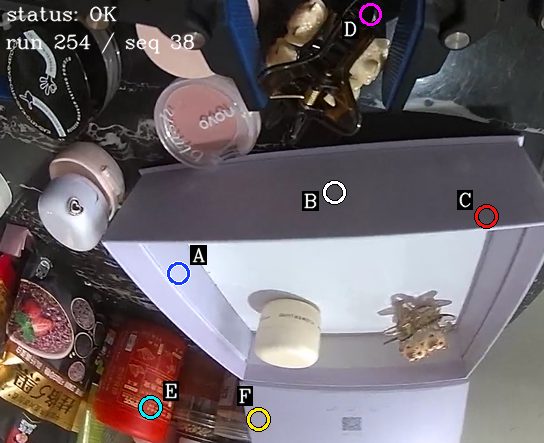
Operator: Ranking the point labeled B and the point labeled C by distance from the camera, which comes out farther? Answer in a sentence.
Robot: The point labeled B, it's more distant.
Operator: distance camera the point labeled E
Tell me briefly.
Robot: Roughly 33.7 cm.
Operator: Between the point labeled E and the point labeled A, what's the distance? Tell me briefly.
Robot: ~23.0 cm
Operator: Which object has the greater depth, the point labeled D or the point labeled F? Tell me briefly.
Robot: Looks like the point labeled F.
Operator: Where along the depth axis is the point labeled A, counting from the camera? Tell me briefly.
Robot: About 23.4 cm from the camera.
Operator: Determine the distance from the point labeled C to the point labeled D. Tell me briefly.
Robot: Straight line: 9.2 cm.
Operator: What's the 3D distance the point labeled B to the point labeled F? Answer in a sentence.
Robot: It's about 28.7 cm.
